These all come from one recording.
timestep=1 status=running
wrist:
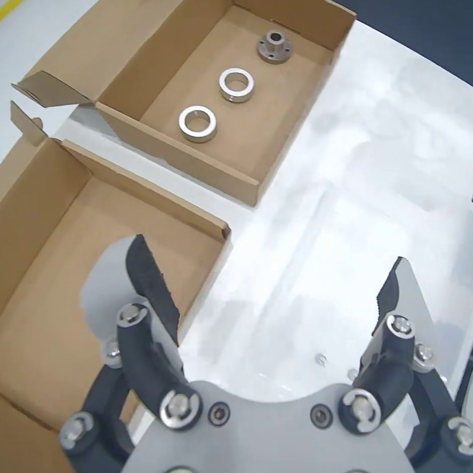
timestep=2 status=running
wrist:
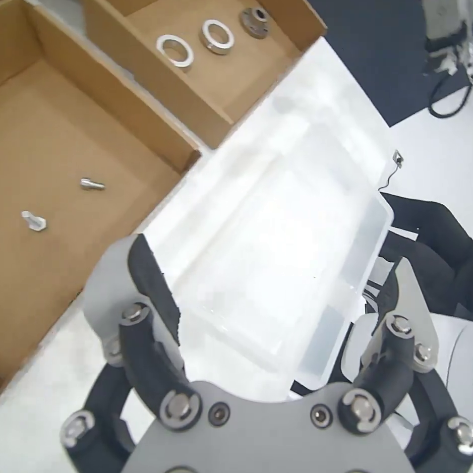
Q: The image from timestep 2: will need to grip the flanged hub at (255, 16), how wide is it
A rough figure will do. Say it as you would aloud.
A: two inches
